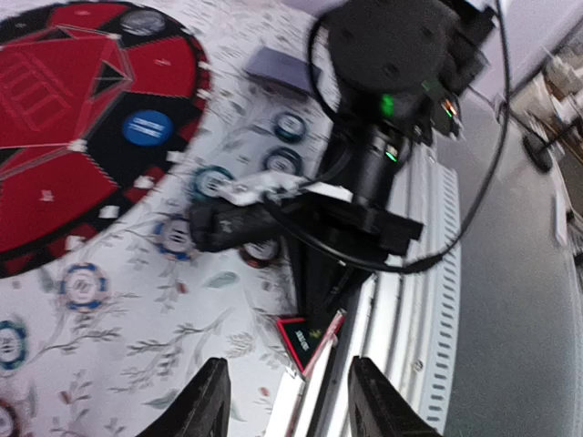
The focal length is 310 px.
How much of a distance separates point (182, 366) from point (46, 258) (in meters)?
0.144

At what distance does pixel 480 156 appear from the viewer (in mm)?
461

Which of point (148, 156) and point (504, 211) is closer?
point (148, 156)

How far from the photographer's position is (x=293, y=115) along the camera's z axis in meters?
0.355

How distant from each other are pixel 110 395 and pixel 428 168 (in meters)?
0.432

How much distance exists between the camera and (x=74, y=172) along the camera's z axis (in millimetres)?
242

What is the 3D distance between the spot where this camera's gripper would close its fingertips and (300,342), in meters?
0.148

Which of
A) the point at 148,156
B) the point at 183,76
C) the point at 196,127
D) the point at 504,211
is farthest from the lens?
the point at 504,211

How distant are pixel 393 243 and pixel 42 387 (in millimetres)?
279

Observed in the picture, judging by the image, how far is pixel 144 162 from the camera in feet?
0.882

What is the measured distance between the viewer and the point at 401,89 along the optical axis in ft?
0.428

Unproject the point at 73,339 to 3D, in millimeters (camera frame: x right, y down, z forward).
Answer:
(-164, 95, 184)

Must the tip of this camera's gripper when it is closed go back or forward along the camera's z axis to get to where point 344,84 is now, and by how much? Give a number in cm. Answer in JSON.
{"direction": "forward", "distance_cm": 5.1}

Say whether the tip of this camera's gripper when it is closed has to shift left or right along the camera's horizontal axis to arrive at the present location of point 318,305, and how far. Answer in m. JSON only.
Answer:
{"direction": "right", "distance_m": 0.022}

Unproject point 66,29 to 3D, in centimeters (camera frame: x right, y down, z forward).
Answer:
(-33.0, -27.5, 32.3)

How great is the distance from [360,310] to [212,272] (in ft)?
0.444

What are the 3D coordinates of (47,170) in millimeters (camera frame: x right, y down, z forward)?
(-230, -42, 233)

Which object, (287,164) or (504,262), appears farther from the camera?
(504,262)

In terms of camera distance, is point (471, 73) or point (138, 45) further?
point (138, 45)

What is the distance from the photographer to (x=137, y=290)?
0.719ft

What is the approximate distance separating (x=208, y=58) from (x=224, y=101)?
84mm

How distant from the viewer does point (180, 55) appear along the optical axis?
1.157 feet

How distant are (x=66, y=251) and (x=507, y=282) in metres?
0.503

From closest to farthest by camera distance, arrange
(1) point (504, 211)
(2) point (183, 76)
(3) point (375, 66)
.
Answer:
(3) point (375, 66) < (2) point (183, 76) < (1) point (504, 211)

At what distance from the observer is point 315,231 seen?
0.673 ft

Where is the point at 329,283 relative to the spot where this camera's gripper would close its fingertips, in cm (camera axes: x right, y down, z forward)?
(2.9, -0.1, 12.8)

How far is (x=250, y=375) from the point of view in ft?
0.707
